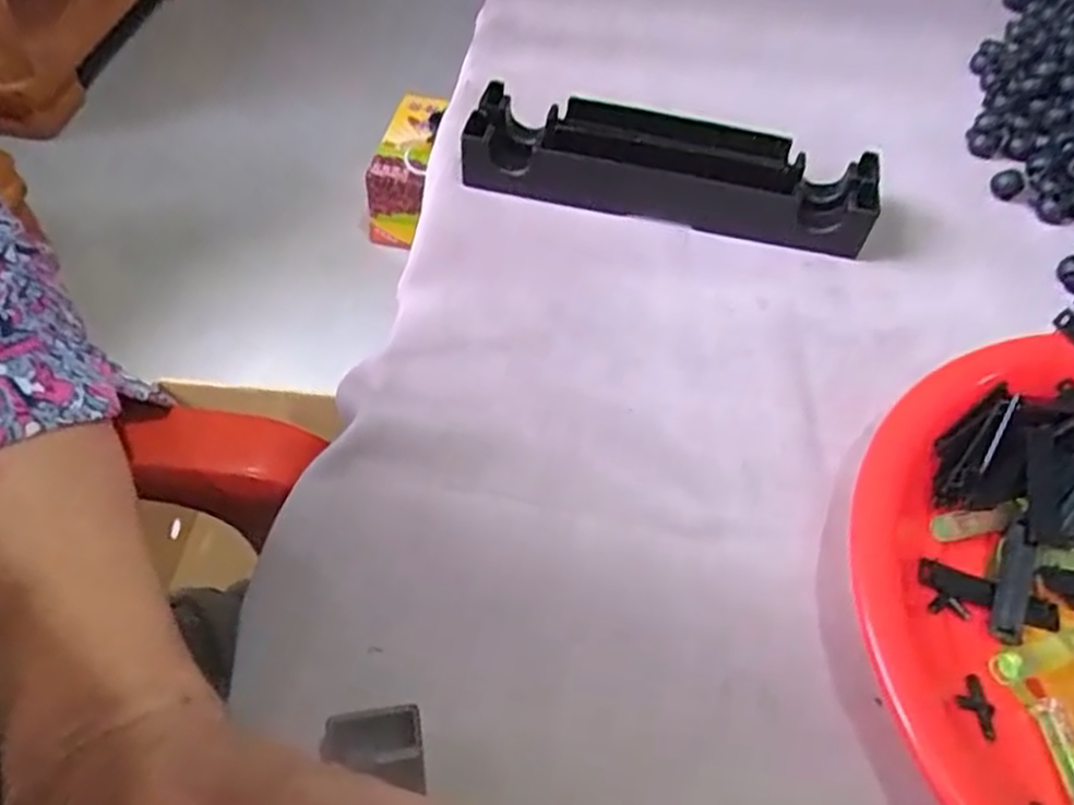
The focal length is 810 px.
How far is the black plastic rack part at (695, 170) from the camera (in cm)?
40.0
